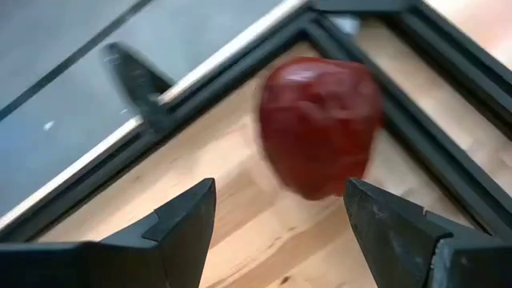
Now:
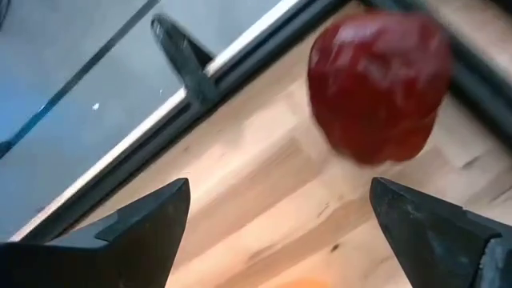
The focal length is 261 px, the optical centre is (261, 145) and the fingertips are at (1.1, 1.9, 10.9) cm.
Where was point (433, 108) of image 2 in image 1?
[366, 147]
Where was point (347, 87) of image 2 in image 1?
[294, 124]
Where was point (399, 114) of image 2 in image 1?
[338, 151]
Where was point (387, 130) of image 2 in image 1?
[329, 165]
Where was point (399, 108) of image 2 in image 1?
[338, 145]
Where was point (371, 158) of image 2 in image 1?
[316, 191]
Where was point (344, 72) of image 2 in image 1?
[290, 110]
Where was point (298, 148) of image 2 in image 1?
[250, 180]
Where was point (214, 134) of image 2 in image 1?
[167, 163]
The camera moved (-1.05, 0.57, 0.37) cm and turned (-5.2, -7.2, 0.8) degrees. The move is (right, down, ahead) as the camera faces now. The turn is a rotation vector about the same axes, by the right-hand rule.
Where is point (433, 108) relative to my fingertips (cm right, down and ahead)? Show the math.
In image 1: (366, 147)
Lens distortion: small
Without the rotation = (366, 147) rotated by (5.2, 7.2, -0.8) degrees = (407, 121)
Parallax in x = 407 - 433 = -26 px
Pixels from centre = 407 - 261 = 146 px
Depth = (focal length * move right - pixels from centre * move ahead) / parallax = (261 * (-1.05) - 146 * 0.37) / (-26) = (-274.05 - 54.02) / (-26) = -328.07 / (-26) = 12.6 cm
Right of the camera = (x - centre x) * depth / focal length = (433 - 261) * 12.6 / 261 = 8.3 cm
Down from the camera = (y - centre y) * depth / focal length = (108 - 145) * 12.6 / 261 = -1.8 cm
Offset = (right, down, depth) - fingertips = (8.3, -1.8, 12.6) - (1.1, 1.9, 10.9) = (7.2, -3.7, 1.7) cm
If I closed now, would that point be between the fingertips? no
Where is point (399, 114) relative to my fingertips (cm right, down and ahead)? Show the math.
In image 1: (338, 151)
Lens distortion: small
Without the rotation = (338, 151) rotated by (5.2, 7.2, -0.8) degrees = (375, 126)
Parallax in x = 375 - 399 = -24 px
Pixels from centre = 375 - 261 = 114 px
Depth = (focal length * move right - pixels from centre * move ahead) / parallax = (261 * (-1.05) - 114 * 0.37) / (-24) = (-274.05 - 42.18) / (-24) = -316.23 / (-24) = 13.2 cm
Right of the camera = (x - centre x) * depth / focal length = (399 - 261) * 13.2 / 261 = 7.0 cm
Down from the camera = (y - centre y) * depth / focal length = (114 - 145) * 13.2 / 261 = -1.6 cm
Offset = (right, down, depth) - fingertips = (7.0, -1.6, 13.2) - (1.1, 1.9, 10.9) = (5.9, -3.5, 2.3) cm
If I closed now, would that point be between the fingertips? no
